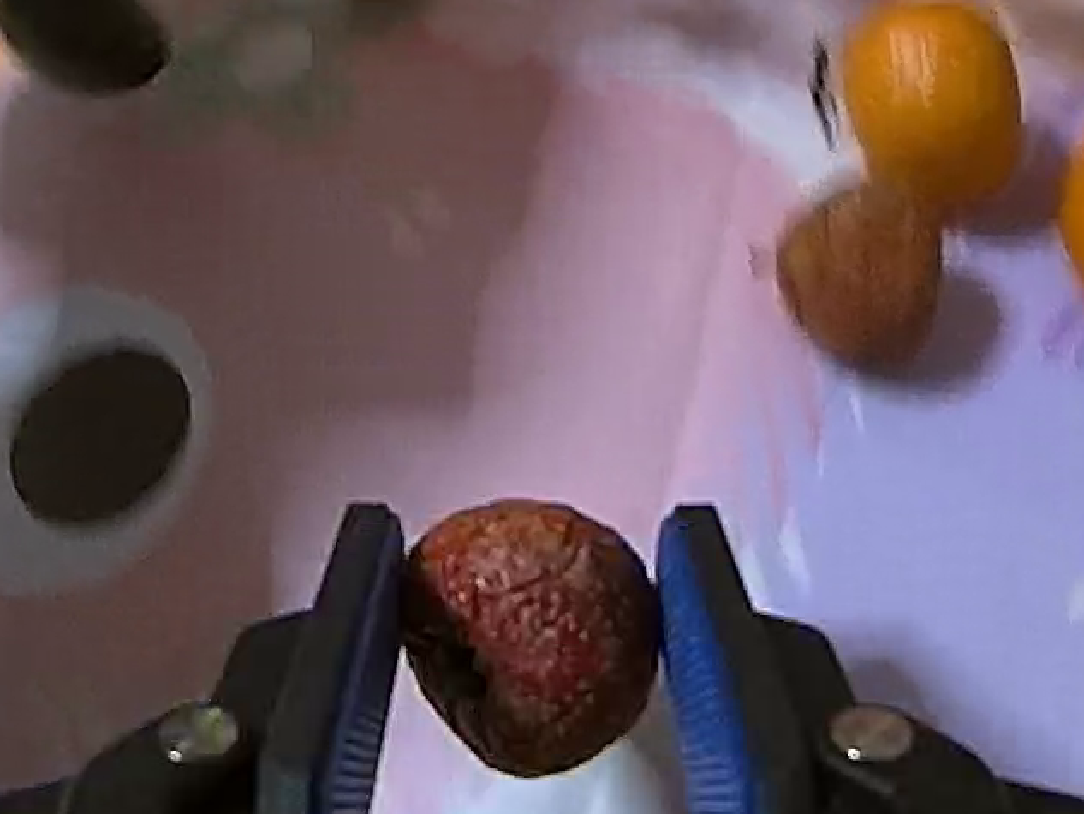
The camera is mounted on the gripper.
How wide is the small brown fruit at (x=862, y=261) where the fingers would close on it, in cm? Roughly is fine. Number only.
3

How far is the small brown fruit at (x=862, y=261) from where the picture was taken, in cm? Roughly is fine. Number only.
16

